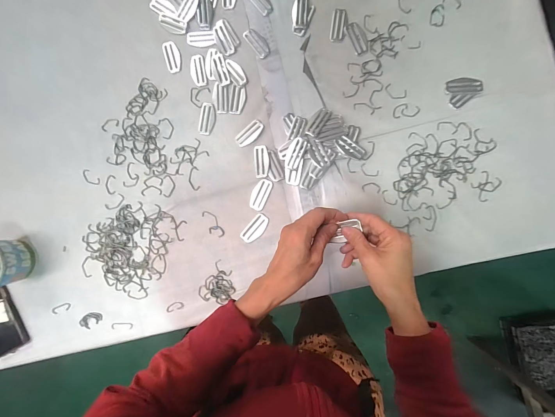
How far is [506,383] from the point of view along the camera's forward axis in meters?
1.143

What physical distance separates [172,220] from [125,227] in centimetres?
9.4

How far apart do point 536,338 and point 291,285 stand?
1.376 meters

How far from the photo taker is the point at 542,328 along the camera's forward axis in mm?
1116

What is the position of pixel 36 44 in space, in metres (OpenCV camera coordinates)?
(-0.466, -0.317, 0.532)

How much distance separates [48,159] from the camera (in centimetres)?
55.1

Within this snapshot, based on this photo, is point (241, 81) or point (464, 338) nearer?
point (241, 81)

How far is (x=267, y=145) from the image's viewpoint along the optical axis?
511mm

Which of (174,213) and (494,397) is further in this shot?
(494,397)

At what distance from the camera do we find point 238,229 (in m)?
0.518

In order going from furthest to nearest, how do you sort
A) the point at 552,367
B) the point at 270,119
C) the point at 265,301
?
the point at 552,367
the point at 270,119
the point at 265,301

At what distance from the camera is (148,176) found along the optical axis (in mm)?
532

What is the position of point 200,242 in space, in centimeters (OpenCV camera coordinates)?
(-14.6, 6.5, 52.1)

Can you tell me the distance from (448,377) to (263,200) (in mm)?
360

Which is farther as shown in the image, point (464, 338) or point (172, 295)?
point (464, 338)

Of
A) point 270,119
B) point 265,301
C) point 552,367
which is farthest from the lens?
point 552,367

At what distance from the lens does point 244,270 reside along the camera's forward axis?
51.5cm

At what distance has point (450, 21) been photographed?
481 millimetres

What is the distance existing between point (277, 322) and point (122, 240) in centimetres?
89.1

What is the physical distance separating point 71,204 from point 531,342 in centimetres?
164.3

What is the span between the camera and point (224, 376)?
32.0 cm

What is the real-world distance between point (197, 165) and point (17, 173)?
0.373m

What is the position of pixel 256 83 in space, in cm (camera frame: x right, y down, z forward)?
(-4.0, -23.1, 51.3)
